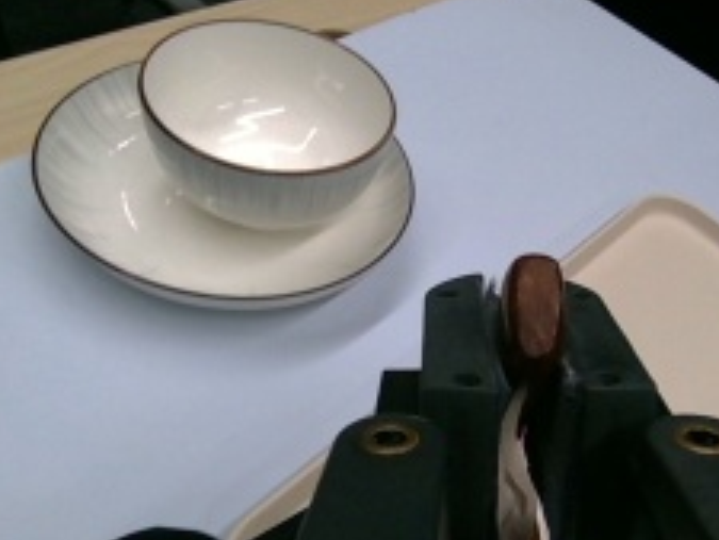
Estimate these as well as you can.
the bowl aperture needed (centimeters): 11.2
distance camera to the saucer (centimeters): 33.2
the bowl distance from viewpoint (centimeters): 35.8
